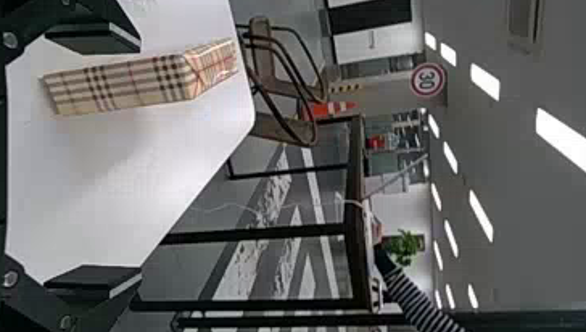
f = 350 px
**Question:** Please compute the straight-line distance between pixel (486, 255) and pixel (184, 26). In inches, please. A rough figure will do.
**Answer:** The distance is about 260 inches.

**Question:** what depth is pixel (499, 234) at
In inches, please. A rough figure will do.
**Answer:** I'd estimate 205 inches.

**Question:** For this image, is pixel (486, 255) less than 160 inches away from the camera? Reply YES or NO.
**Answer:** NO

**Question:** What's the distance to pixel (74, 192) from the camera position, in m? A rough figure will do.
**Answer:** Somewhere near 0.26 meters.

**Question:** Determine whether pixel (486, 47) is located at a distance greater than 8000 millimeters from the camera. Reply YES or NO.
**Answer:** NO

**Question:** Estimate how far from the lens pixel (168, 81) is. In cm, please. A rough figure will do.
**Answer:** It's about 22 centimeters away.

